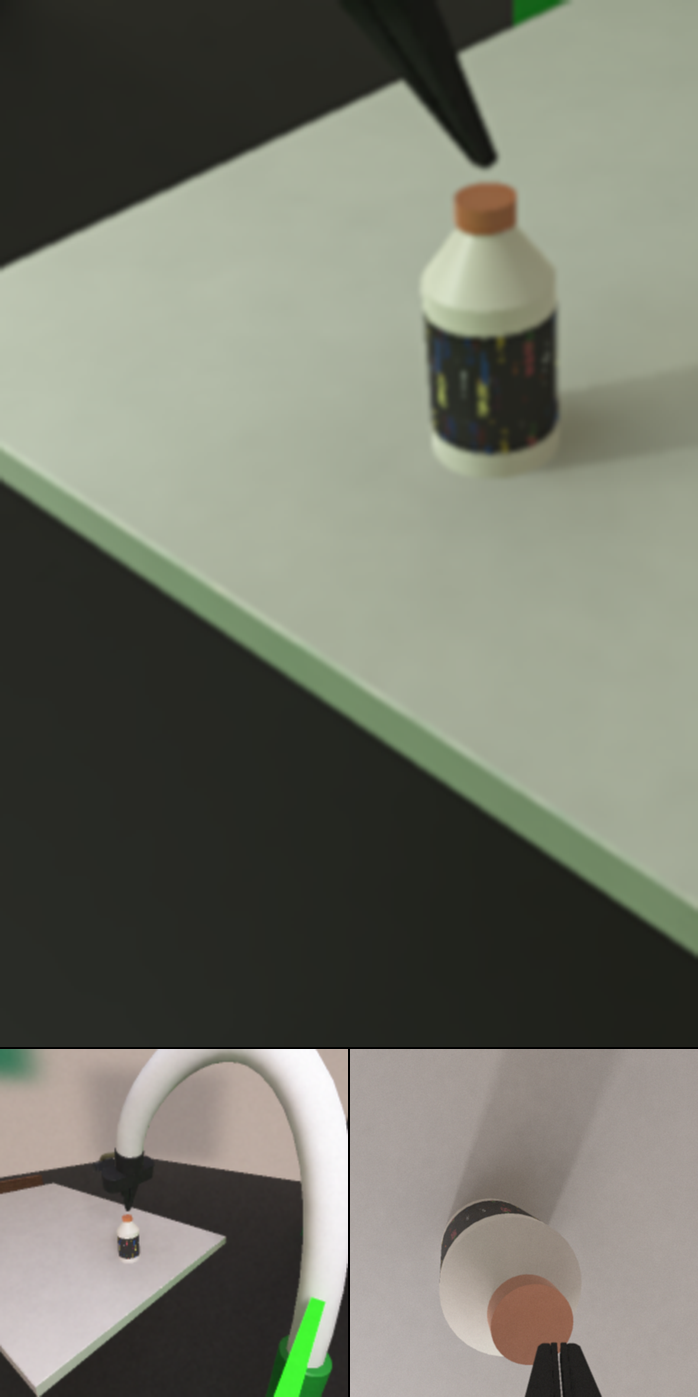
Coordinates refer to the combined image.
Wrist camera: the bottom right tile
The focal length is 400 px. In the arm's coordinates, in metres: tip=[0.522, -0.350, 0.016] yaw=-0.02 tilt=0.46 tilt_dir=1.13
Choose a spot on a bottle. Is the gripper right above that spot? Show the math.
Bottle: at (507, 1280)
Spot straight below the gripper: (544, 1326)
Gap right in the image ≈ -0.010 m
Gap up in the image ≈ 0.014 m
Image right, in the arm's axes = (cos(yaw), sin(yaw)) = (cos(-0.02), sin(-0.02)) = (1.000, -0.020)
Image up, in the arm's axes = (-sin(yaw), cos(yaw)) = (0.020, 1.000)
Move = gap right × image right + gap up × image up = -0.010 × (1.000, -0.020) + 0.014 × (0.020, 1.000) = (-0.010, 0.014) m
Goal = tip + move = (0.522, -0.350) + (-0.010, 0.014) = (0.512, -0.336) m
Length of the move = √((-0.010)² + 0.014²) = 0.017 m
Lined up (within 0.02 m)? 0.017 < 0.02, so yes
